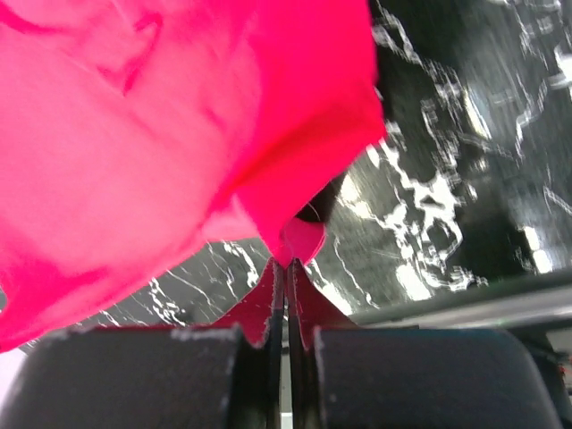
Which is the more faraway one, the surface at x=264, y=302 or the surface at x=258, y=164?
A) the surface at x=264, y=302
B) the surface at x=258, y=164
B)
Which is the more faraway one, the surface at x=370, y=154 or the surface at x=239, y=399?
A) the surface at x=239, y=399
B) the surface at x=370, y=154
B)
Which is the more faraway one, the surface at x=17, y=163 or the surface at x=79, y=53?
A) the surface at x=17, y=163
B) the surface at x=79, y=53
A)
